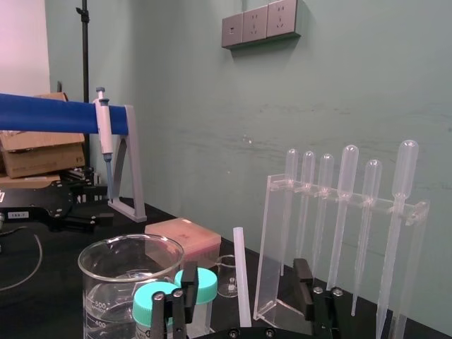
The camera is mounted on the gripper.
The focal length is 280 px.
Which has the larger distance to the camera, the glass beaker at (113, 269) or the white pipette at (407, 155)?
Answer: the glass beaker
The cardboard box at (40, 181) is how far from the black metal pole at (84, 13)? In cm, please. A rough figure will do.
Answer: ~102 centimeters
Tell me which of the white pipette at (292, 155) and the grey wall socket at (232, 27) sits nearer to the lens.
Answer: the white pipette
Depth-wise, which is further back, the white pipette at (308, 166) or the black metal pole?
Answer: the black metal pole
